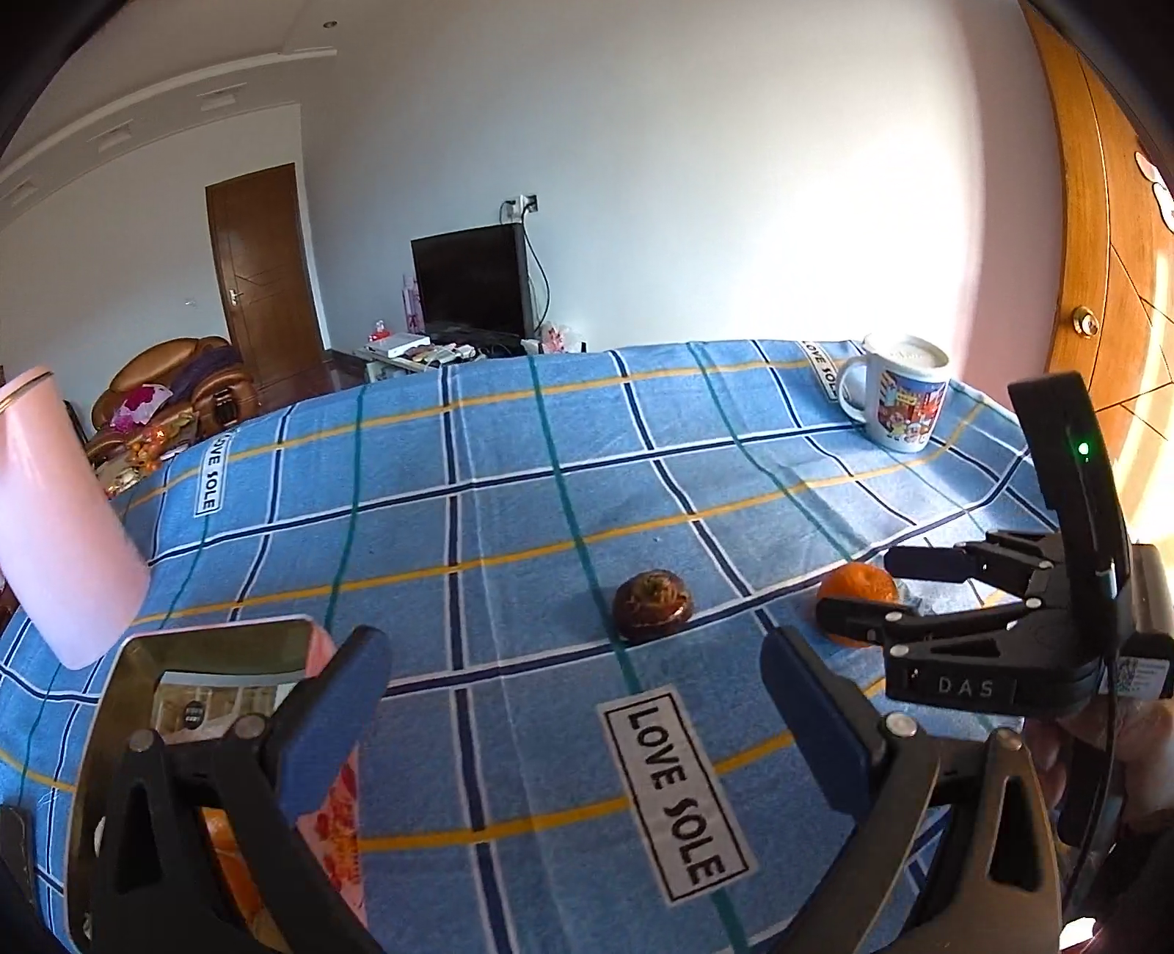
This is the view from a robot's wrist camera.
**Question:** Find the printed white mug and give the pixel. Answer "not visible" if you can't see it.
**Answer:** [899, 401]

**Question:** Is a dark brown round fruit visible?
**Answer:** Yes.

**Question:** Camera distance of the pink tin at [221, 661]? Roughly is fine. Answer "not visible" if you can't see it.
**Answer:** 7 inches.

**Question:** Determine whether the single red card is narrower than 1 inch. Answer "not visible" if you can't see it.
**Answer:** not visible

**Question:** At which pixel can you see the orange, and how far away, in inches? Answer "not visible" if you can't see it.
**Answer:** [863, 580], 7 inches

